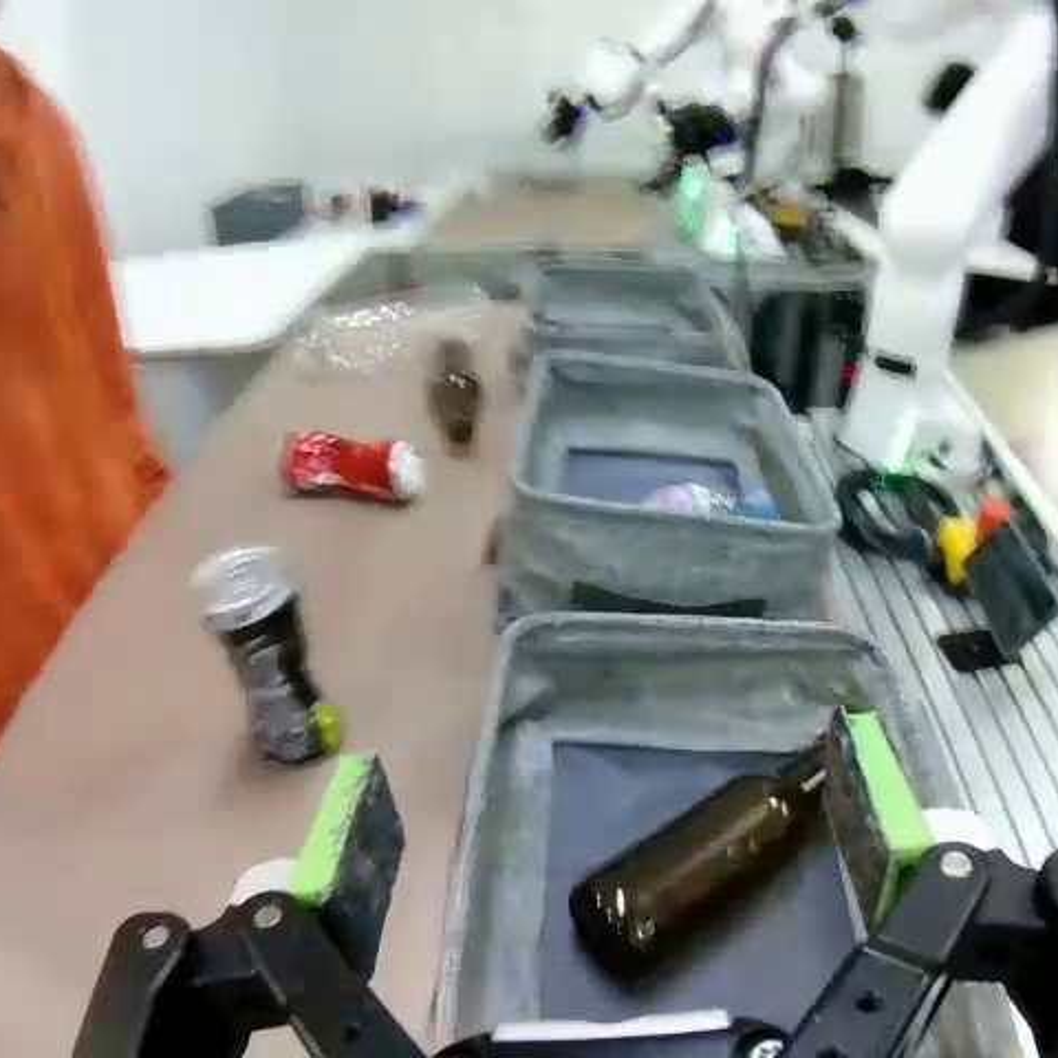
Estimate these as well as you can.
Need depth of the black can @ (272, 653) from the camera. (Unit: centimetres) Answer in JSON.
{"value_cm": 39.2}
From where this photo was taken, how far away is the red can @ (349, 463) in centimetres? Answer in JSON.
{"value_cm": 66.9}
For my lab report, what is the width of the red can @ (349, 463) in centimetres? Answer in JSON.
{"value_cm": 5.0}
